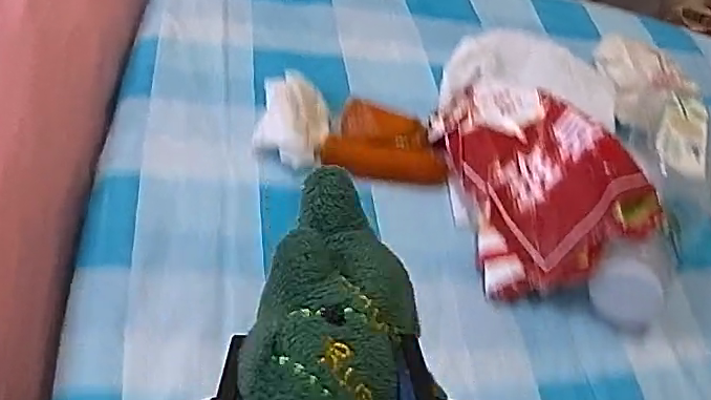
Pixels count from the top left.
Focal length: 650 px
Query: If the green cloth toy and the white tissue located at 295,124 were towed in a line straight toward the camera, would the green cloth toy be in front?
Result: yes
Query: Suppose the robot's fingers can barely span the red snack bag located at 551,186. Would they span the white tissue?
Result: yes
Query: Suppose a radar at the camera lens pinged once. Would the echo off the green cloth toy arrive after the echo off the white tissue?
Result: no
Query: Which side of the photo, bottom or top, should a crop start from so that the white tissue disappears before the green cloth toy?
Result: top
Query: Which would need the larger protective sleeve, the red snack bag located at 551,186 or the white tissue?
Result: the red snack bag
